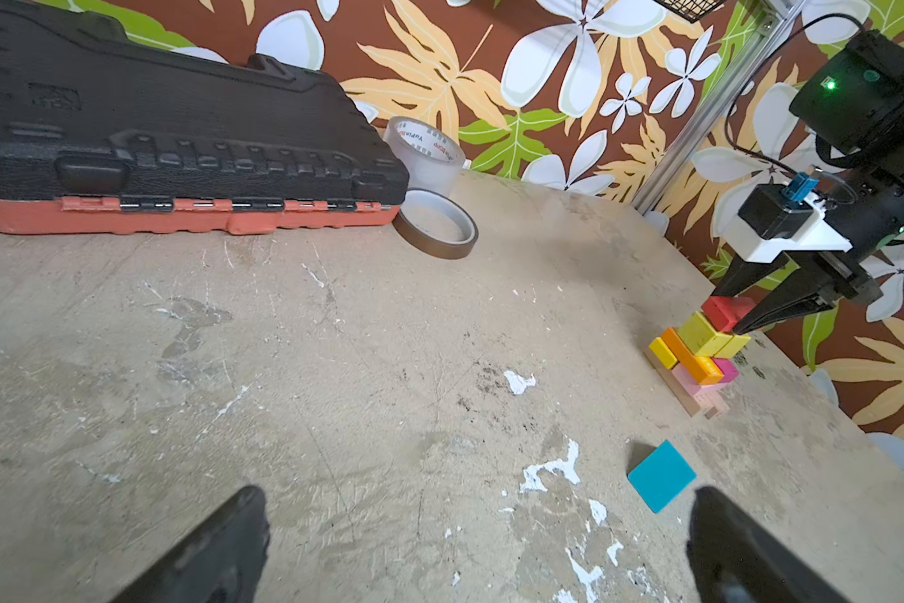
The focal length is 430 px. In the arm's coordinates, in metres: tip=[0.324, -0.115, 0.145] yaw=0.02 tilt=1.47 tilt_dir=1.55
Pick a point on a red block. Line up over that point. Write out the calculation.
Red block: pixel (726, 310)
Going straight down, the gripper lands: below the image
Gap right in the image ≈ 0.276 m
Gap up in the image ≈ 0.262 m
Image right, in the arm's axes = (cos(yaw), sin(yaw)) = (cos(0.02), sin(0.02)) = (1.000, 0.020)
Image up, in the arm's axes = (-sin(yaw), cos(yaw)) = (-0.020, 1.000)
Move = gap right × image right + gap up × image up = 0.276 × (1.000, 0.020) + 0.262 × (-0.020, 1.000) = (0.271, 0.268) m
Goal = tip + move = (0.324, -0.115) + (0.271, 0.268) = (0.595, 0.153) m
Length of the move = √(0.271² + 0.268²) = 0.381 m
Lined up to begin with (within 0.02 m)? 0.381 ≥ 0.02, so no
